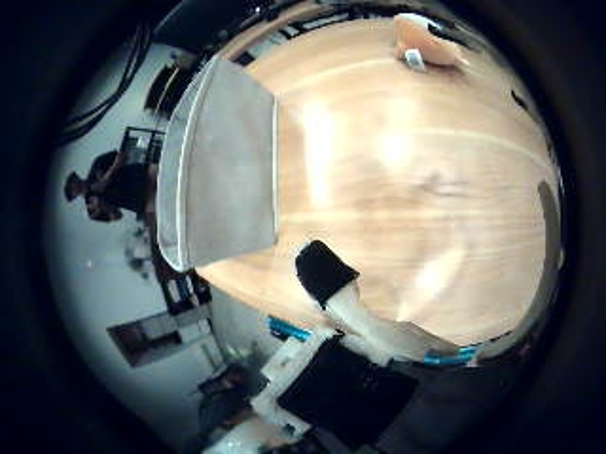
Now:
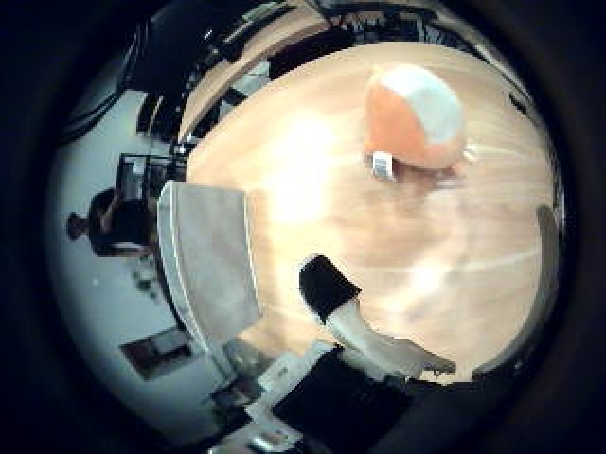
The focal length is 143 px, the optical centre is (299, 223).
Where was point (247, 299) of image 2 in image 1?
[263, 203]
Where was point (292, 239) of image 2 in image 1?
[336, 115]
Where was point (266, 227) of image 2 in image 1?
[300, 115]
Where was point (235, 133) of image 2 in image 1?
[268, 64]
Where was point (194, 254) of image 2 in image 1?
[215, 107]
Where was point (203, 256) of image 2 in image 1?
[225, 115]
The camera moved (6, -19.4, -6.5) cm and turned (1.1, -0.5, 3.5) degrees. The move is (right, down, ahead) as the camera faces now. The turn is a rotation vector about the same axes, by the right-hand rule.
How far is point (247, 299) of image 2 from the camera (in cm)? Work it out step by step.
Match in image 1: (263, 203)
Lens distortion: too large to triangulate
Depth ~ 28.4 cm
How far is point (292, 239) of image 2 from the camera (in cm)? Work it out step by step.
Match in image 1: (336, 115)
Lens distortion: too large to triangulate
Depth ~ 25.2 cm
